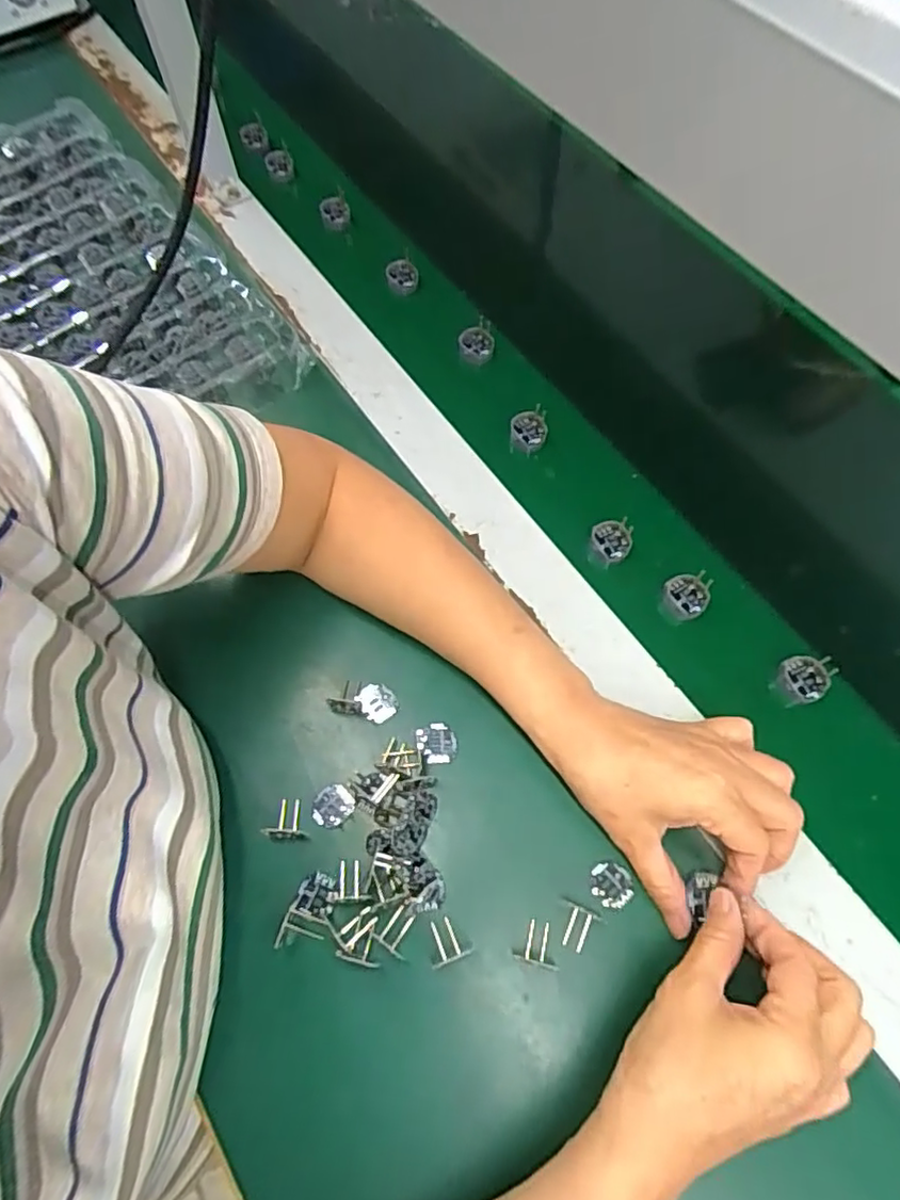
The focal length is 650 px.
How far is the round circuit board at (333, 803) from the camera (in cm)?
38.5
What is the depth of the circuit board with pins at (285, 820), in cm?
37.8
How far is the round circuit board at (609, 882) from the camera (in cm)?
36.2
